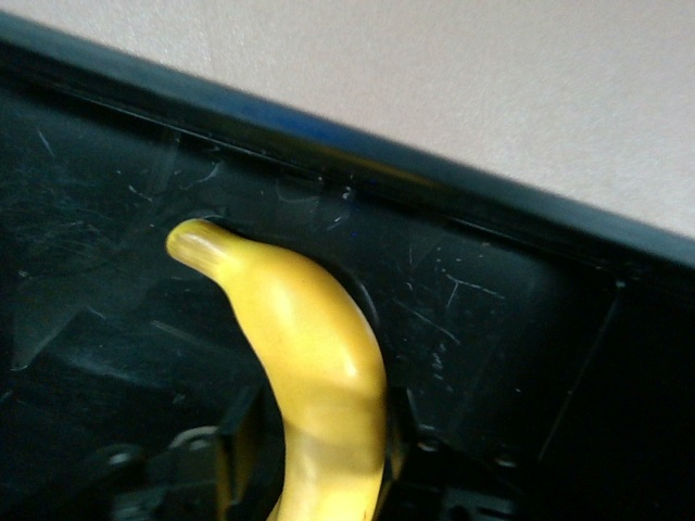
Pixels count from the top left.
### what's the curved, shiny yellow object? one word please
banana

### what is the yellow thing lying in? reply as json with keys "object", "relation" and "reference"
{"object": "yellow thing", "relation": "in", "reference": "black tray"}

### Depth of the spot at x=591, y=262 from the viewer? Answer in centimetres. Tell me briefly.
15.4 centimeters from the camera.

### Measure how far the spot at x=680, y=105 and the banana at x=316, y=359 are from each other. Answer in centimetres. Tell me briefly.
Best guess: 15.3 centimeters.

### How much farther from the camera is the spot at x=445, y=100 than the spot at x=185, y=484? Answer in centimetres. Tell me briefly.
Looks like 5.7 centimeters.

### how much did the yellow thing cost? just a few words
can't tell from the photo

### Quick one: depth of the banana at x=316, y=359? Answer in centimetres. Tell me briefly.
I'd say 13.0 centimeters.

